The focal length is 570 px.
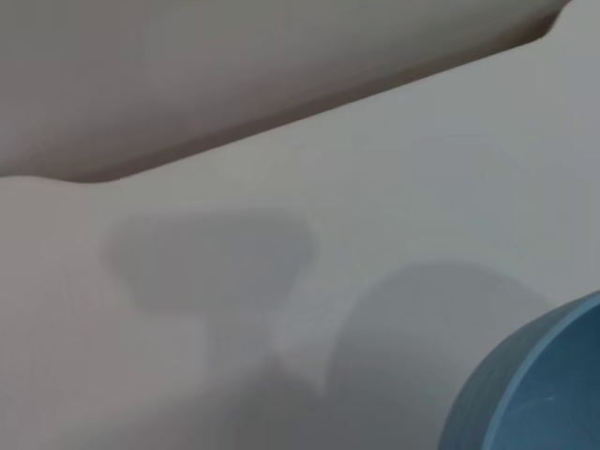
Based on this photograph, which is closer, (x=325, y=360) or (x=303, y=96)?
(x=325, y=360)

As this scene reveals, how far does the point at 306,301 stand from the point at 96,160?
164mm

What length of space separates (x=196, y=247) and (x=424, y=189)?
13.6 cm

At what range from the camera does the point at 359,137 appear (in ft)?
1.136

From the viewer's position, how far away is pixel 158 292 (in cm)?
29.1

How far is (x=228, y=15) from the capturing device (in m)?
0.307

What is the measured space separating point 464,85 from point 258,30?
0.140m

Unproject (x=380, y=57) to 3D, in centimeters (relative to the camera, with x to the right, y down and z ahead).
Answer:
(6.0, -11.8, 39.7)

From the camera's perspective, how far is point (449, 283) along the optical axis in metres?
0.309

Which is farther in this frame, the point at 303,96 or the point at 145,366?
the point at 303,96

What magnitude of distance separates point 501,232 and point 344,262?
9.3cm

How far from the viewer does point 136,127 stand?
34.9cm

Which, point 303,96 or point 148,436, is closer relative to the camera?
point 148,436

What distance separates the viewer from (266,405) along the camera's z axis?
0.271 m

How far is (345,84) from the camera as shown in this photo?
0.405m

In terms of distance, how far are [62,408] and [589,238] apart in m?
0.293

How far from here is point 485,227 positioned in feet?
1.073

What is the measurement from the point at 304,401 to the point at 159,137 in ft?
0.624

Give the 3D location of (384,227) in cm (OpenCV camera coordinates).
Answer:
(5.1, 0.0, 32.0)

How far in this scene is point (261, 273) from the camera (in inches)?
11.82

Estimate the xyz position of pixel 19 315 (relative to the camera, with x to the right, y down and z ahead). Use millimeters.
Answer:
(-133, 43, 279)
